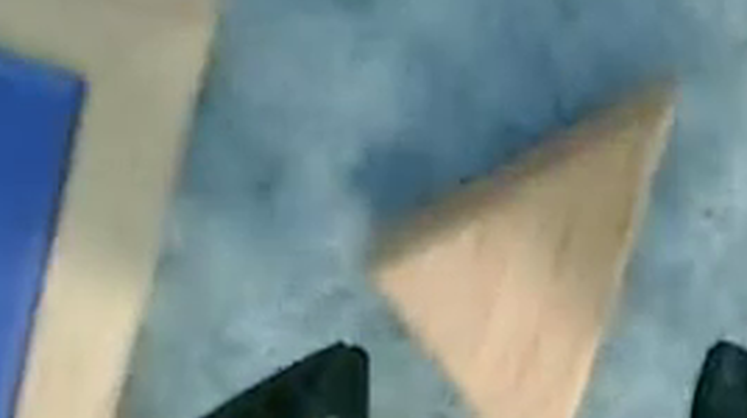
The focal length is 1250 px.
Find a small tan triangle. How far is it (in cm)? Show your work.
Location: (505, 274)
Edges: (404, 225), (618, 298)
Size in pixels = √((618 − 404)² + (298 − 225)²) = 226 px
Real size ≈ 2.2 cm
Distance = focal length × real size / size in pixels = 1250 × 2.2 / 226 = 12.2 cm
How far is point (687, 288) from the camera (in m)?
0.132
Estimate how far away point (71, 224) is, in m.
0.123
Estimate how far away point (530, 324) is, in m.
0.124
